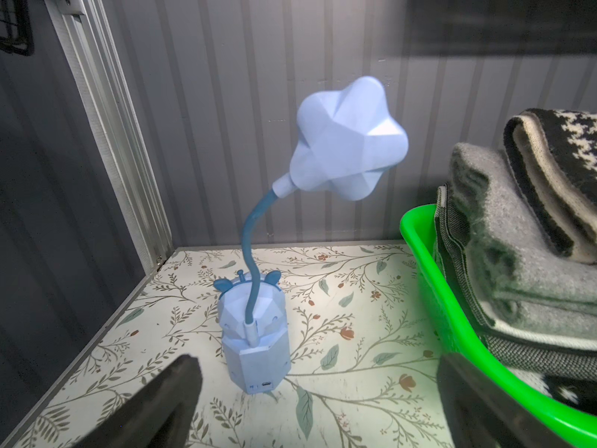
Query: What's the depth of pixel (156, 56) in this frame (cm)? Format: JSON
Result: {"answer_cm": 36.6}
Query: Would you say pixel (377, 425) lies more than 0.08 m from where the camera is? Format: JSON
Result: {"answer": true}
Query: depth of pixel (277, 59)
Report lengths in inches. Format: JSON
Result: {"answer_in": 14.2}
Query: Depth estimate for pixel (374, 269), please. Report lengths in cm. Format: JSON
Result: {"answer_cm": 37.6}
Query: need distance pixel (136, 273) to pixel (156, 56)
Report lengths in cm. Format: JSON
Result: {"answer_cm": 31.4}
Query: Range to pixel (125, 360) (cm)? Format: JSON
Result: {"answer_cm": 27.8}
